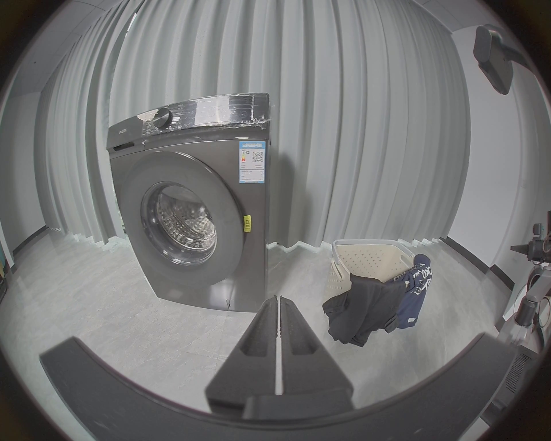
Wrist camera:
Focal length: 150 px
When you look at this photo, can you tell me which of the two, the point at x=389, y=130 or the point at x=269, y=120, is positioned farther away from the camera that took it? The point at x=389, y=130
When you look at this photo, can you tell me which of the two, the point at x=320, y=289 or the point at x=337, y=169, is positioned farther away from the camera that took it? The point at x=337, y=169
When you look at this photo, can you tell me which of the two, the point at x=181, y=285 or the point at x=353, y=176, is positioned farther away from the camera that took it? The point at x=353, y=176
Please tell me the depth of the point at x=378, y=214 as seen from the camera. 109.8 cm
